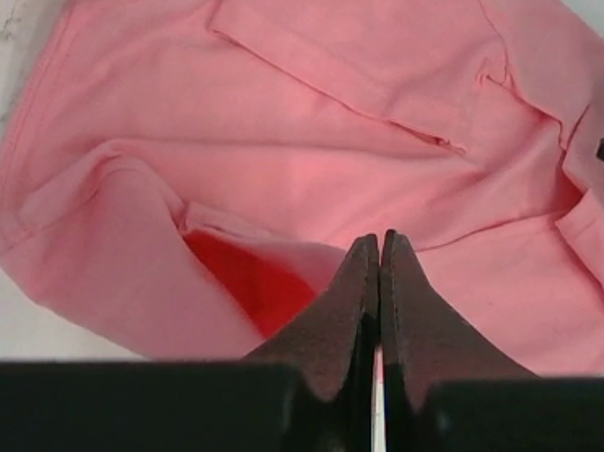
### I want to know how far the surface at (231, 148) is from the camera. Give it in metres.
About 0.306 m.

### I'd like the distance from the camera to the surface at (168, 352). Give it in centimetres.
About 25.1 cm.

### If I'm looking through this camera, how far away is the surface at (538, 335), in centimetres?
About 37.2 cm.

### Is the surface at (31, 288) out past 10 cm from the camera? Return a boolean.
True

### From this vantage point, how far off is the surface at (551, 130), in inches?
About 15.4 in.

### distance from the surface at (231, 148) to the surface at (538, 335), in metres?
About 0.211 m.

